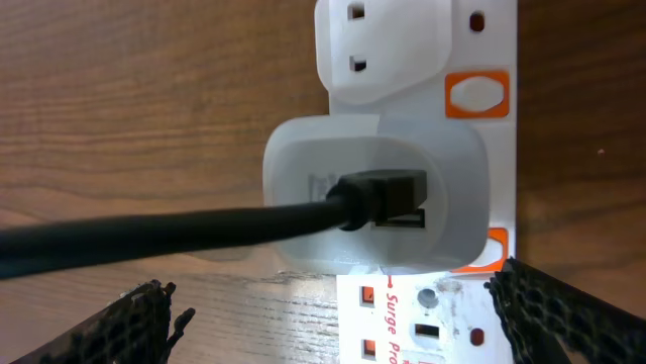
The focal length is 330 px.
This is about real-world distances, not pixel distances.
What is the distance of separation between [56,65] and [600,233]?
0.315 m

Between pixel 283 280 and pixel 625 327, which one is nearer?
pixel 625 327

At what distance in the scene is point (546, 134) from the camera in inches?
5.03

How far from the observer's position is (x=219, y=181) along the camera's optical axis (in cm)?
18.2

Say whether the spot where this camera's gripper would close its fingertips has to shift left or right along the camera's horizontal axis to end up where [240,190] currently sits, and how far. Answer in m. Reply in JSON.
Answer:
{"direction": "left", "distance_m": 0.043}

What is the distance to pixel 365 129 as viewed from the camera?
93 millimetres

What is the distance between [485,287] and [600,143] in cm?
7.0

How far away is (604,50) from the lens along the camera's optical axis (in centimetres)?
12.0

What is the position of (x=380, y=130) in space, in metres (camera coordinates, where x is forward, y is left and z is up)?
(0.092, -0.017, 0.014)

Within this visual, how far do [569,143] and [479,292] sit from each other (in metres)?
0.067

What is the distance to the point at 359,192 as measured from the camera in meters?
0.056

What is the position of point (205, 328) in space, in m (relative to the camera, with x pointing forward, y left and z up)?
(0.195, 0.068, -0.088)

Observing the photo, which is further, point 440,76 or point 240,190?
point 240,190

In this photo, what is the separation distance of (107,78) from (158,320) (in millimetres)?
176

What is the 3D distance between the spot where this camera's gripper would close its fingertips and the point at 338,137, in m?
0.048

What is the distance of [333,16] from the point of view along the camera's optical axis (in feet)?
0.402

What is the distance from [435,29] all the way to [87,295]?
26.8 cm

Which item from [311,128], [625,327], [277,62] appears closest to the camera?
[625,327]

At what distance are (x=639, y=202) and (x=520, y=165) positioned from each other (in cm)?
4.2

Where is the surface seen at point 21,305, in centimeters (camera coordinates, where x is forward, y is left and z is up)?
(25.4, 23.3, -9.8)

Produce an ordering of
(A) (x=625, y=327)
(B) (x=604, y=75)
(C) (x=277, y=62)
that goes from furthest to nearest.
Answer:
(C) (x=277, y=62) → (B) (x=604, y=75) → (A) (x=625, y=327)

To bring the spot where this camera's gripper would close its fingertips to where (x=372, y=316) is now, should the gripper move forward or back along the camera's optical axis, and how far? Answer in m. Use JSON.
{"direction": "forward", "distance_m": 0.040}

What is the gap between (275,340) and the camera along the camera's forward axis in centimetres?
17.9

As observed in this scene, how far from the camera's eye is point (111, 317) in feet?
0.234

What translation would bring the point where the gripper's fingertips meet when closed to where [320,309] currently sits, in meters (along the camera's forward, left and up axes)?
(0.073, 0.000, -0.031)

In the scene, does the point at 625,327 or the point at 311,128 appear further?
the point at 311,128

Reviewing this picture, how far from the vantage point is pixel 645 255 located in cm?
12.2
